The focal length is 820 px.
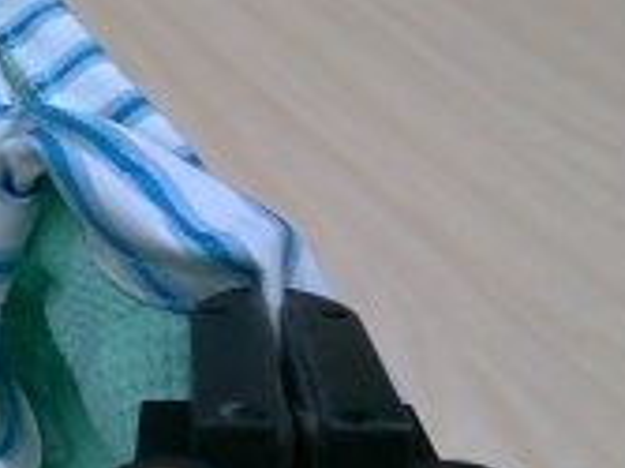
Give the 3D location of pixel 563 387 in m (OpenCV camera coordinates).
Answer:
(0.065, 0.041, 0.223)

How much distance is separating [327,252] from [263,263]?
14.1cm

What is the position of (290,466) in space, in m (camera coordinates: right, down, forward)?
(-0.002, 0.021, 0.074)

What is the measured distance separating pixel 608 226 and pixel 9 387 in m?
0.199

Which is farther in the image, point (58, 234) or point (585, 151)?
point (585, 151)

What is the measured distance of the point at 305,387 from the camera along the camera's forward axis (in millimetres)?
81

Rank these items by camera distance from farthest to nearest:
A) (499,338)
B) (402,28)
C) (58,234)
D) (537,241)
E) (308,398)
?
(402,28), (537,241), (499,338), (58,234), (308,398)

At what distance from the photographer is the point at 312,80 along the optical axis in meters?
0.293

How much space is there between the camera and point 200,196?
0.095 metres

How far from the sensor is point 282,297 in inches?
3.93

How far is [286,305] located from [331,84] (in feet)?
0.676

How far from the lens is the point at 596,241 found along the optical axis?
10.47 inches

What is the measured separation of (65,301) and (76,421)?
2.56 inches

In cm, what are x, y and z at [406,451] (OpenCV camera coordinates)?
(0.8, 1.9, 7.3)

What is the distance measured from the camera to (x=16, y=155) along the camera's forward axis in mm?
95

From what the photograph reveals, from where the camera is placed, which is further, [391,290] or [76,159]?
[391,290]

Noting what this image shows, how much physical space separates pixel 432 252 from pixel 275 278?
153 mm

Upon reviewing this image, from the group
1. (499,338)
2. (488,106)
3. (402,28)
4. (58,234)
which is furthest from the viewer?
(402,28)

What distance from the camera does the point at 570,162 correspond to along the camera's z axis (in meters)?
0.291

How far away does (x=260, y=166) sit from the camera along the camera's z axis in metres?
0.257

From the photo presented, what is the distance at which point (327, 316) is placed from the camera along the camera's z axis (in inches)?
3.77

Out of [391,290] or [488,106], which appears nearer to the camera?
[391,290]

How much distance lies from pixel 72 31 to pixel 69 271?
0.181 feet
